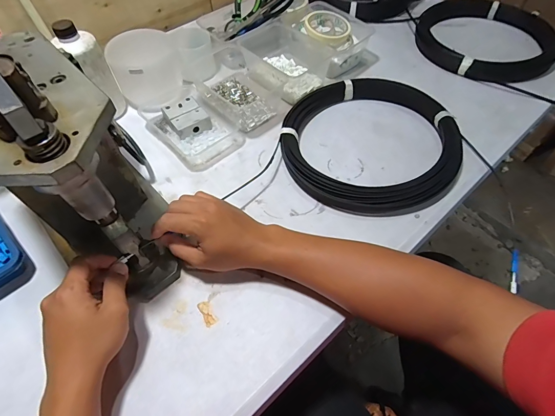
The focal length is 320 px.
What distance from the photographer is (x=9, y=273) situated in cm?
41.2

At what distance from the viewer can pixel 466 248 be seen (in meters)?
1.233

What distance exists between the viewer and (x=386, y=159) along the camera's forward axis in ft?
1.770

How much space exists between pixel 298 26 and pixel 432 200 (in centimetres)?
45.7

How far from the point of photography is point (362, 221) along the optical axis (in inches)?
18.64

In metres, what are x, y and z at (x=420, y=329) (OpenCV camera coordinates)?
(0.150, 0.127, 0.338)

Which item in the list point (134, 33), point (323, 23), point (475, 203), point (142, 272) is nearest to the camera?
point (142, 272)

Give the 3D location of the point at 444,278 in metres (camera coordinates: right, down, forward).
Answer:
(0.175, 0.074, 0.338)

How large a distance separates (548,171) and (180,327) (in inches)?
65.91

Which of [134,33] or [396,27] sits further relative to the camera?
[396,27]

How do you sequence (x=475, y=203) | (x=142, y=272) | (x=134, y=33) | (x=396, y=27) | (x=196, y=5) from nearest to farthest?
(x=142, y=272) < (x=134, y=33) < (x=396, y=27) < (x=196, y=5) < (x=475, y=203)

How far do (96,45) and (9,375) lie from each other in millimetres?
477

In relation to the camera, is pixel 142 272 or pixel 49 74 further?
pixel 142 272

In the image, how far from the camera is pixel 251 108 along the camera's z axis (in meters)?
0.609

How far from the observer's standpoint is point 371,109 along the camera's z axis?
0.616m

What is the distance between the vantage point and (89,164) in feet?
0.903

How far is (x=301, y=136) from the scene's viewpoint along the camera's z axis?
1.898 feet

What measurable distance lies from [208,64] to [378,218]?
46.4 centimetres

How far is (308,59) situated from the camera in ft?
2.224

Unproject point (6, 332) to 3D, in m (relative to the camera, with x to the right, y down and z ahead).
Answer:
(-0.328, 0.151, 0.392)

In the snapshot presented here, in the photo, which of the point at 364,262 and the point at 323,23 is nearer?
the point at 364,262

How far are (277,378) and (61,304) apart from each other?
0.235 m

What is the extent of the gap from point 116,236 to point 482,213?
138.5 cm
